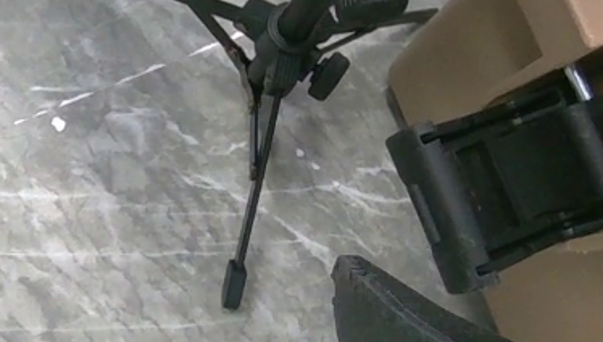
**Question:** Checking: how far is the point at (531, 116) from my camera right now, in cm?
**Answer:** 24 cm

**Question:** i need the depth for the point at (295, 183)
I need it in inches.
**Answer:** 14 in

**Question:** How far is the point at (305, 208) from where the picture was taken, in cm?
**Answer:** 36 cm

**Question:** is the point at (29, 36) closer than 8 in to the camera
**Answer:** No

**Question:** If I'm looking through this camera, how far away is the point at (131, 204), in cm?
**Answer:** 33 cm

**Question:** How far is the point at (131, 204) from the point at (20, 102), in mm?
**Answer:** 75 mm

